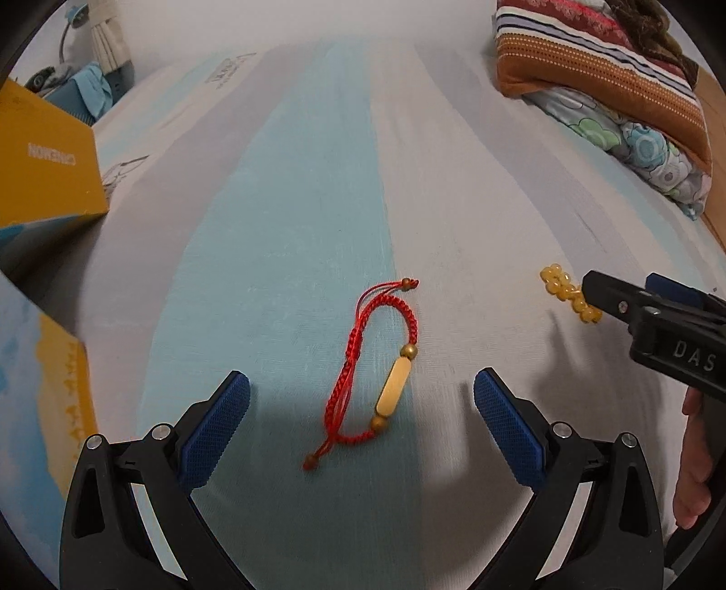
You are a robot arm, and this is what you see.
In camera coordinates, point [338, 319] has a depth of fifteen centimetres.
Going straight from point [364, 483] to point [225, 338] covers ten centimetres.
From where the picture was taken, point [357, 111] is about thirty-two centimetres away.
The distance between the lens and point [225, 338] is fourteen centimetres.
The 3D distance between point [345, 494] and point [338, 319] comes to nine centimetres.
